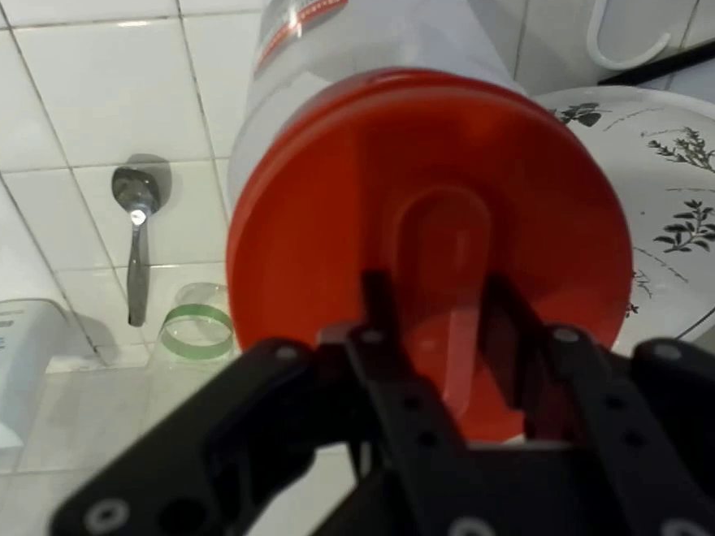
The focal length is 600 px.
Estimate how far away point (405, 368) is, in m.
0.11
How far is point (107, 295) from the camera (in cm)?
56.5
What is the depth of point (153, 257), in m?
0.53
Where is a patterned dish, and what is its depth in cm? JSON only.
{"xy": [689, 163], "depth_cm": 42.9}
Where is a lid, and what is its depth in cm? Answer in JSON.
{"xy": [426, 181], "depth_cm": 14.8}
